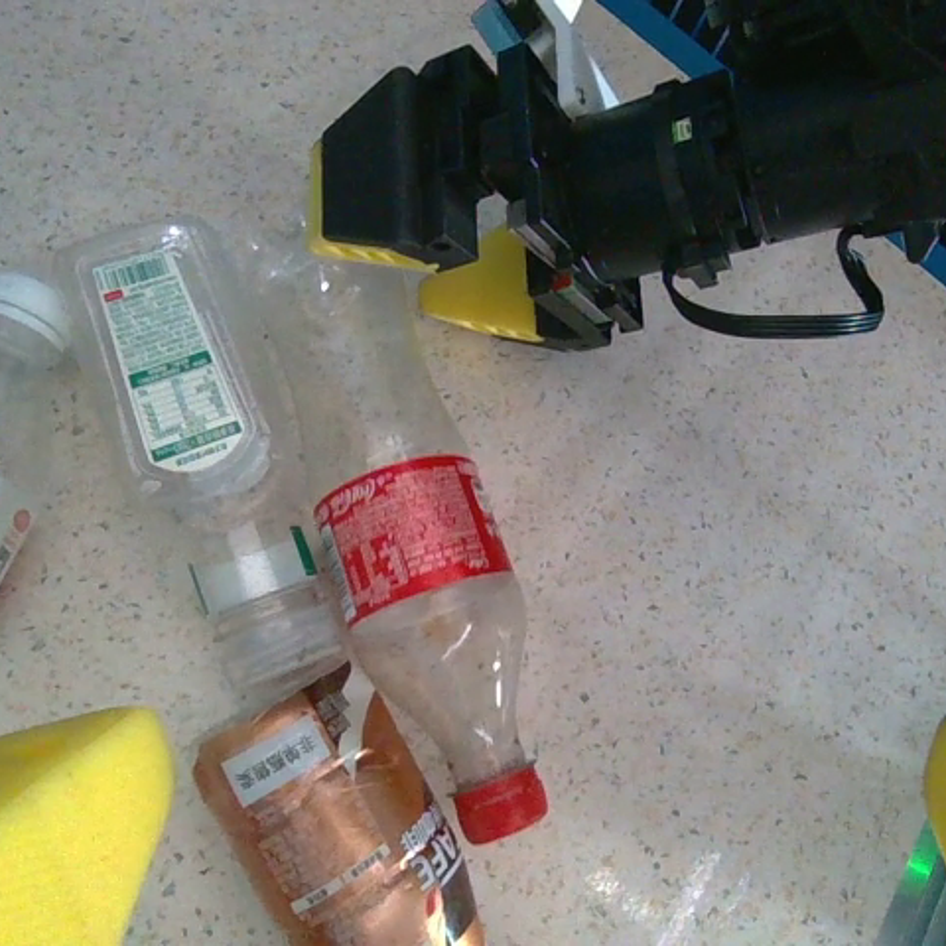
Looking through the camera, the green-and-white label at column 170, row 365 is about 10 inches away.
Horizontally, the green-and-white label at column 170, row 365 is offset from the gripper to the left.
